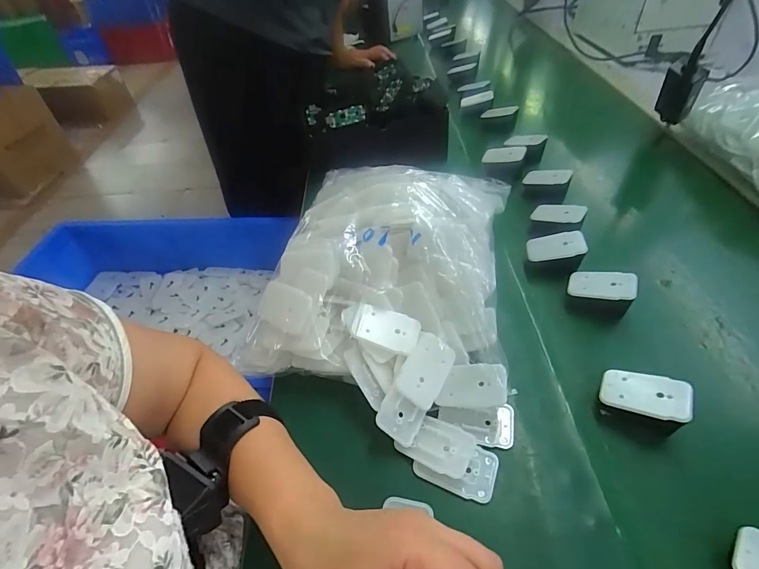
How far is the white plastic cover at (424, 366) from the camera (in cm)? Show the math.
Edges: (442, 340), (408, 399)
True span ≈ 6.6 cm
Apparent span = √((442 - 408)² + (399 - 340)²) = 68 px
Focal length ≈ 390 px
Depth = focal length · true span / apparent span = 390 · 6.6 / 68 = 37.9 cm
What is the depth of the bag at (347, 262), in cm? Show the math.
Edges: (247, 339), (498, 339)
True span ≈ 30.1 cm
Apparent span = 498 - 247 = 251 px
Depth = focal length · true span / apparent span = 390 · 30.1 / 251 = 46.8 cm
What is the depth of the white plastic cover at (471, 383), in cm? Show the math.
Edges: (435, 399), (507, 399)
True span ≈ 6.8 cm
Apparent span = 507 - 435 = 72 px
Depth = focal length · true span / apparent span = 390 · 6.8 / 72 = 36.8 cm
